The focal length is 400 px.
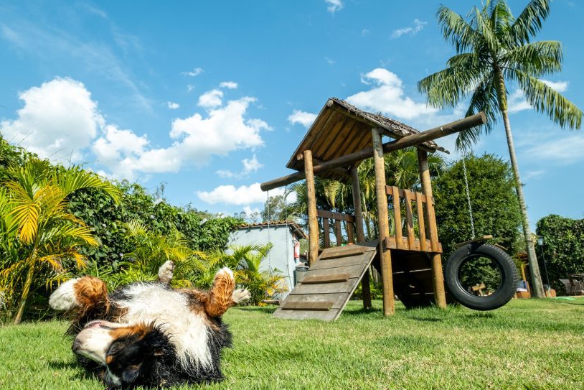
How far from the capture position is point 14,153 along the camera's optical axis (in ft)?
20.0

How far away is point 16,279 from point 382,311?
6.19 metres

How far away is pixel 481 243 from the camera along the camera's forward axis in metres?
6.59

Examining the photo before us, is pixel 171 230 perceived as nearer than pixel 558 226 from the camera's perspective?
Yes

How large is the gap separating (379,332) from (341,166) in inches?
201

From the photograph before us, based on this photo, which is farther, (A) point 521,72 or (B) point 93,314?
(A) point 521,72

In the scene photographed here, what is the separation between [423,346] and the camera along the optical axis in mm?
3704

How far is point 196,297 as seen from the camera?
257cm

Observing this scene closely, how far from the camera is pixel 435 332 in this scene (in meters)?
4.78

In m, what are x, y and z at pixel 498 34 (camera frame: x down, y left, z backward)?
(-6.96, -8.96, -17.37)

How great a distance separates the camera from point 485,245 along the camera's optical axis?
6308 mm

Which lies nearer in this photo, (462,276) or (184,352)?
(184,352)

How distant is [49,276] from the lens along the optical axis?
5.75 m

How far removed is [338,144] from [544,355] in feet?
21.2

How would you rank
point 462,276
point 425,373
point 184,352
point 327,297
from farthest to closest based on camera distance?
point 462,276, point 327,297, point 425,373, point 184,352

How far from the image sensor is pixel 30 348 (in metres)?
3.50

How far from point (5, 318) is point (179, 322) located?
4694mm

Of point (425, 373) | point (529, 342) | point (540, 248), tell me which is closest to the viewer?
point (425, 373)

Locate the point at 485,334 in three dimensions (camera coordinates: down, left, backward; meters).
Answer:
(1.62, -2.24, -4.57)

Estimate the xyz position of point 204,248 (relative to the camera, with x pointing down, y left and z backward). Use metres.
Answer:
(1.69, 2.75, -12.41)

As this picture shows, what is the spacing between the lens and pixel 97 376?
230 cm

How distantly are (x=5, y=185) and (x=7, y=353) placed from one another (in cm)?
340

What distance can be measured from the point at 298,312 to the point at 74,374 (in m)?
4.45
